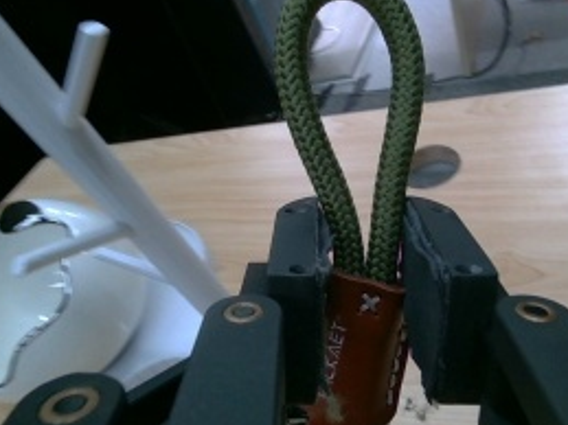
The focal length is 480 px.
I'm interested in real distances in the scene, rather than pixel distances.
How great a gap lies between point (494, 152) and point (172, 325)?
0.876ft

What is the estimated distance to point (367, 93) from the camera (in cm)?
167.2

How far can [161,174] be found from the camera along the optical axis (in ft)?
1.692

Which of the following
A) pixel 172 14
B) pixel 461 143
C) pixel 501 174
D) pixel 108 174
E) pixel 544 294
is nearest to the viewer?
pixel 108 174

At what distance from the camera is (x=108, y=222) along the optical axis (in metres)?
0.215

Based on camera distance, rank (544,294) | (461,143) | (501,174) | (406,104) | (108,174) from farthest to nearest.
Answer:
(461,143), (501,174), (544,294), (108,174), (406,104)

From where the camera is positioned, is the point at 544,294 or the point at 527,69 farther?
the point at 527,69

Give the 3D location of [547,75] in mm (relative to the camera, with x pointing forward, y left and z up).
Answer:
(1352, -783, 409)

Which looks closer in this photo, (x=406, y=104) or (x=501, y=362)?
(x=501, y=362)

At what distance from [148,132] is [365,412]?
152.8 centimetres

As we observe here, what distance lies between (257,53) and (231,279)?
1.266m

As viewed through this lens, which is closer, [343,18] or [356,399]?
[356,399]

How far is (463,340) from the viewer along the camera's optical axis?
7.3cm

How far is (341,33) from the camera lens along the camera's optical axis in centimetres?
204.7

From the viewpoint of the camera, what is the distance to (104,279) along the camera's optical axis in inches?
11.83

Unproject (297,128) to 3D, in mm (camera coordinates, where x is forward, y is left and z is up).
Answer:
(92, -3, 16)

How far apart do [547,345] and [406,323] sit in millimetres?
33

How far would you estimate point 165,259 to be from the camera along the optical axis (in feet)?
0.781

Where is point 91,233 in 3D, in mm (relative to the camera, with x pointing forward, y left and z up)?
(206, 80, -9)

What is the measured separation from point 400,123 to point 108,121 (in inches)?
55.06

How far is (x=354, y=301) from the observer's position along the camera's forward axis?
0.091 m

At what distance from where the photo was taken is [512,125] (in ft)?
1.170
